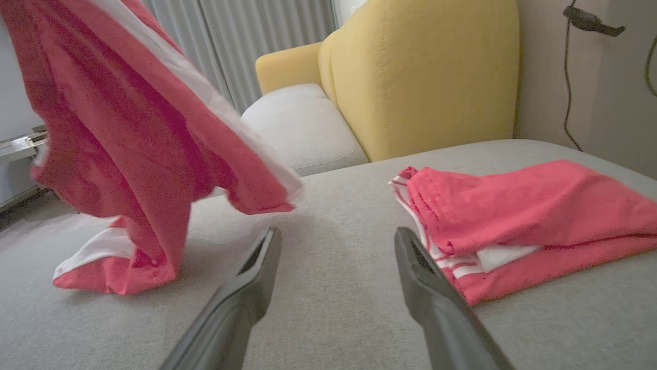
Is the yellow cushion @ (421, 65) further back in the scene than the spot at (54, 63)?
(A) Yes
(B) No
(A) Yes
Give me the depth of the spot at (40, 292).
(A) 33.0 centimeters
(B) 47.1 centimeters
(A) 33.0 centimeters
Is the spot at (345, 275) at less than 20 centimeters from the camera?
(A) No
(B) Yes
(A) No
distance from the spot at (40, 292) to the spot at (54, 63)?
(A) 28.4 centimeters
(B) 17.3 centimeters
(A) 28.4 centimeters
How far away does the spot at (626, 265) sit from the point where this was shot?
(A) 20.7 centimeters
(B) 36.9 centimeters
(A) 20.7 centimeters
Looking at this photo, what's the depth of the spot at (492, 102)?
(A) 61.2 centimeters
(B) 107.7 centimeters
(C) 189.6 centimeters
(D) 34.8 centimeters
(A) 61.2 centimeters
